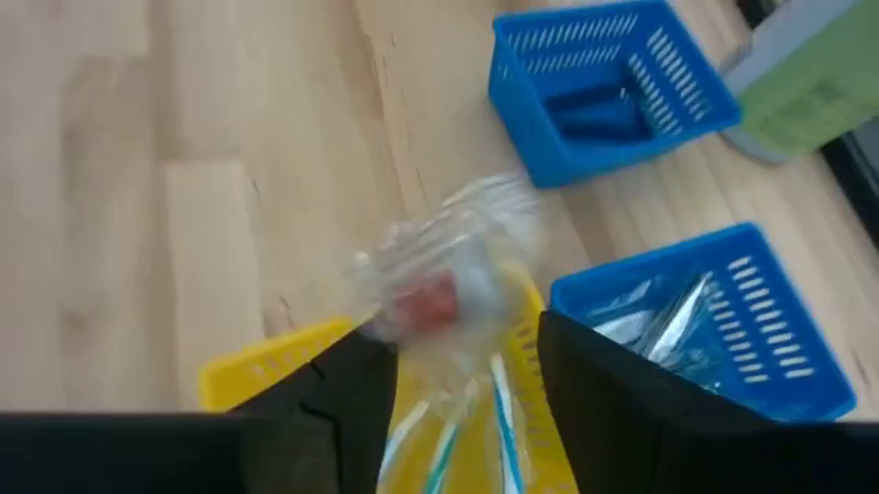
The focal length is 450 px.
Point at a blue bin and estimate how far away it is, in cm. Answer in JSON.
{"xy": [609, 91], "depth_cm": 35.4}
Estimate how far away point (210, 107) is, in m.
0.274
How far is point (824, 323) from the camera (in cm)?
32.8
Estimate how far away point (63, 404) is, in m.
0.204
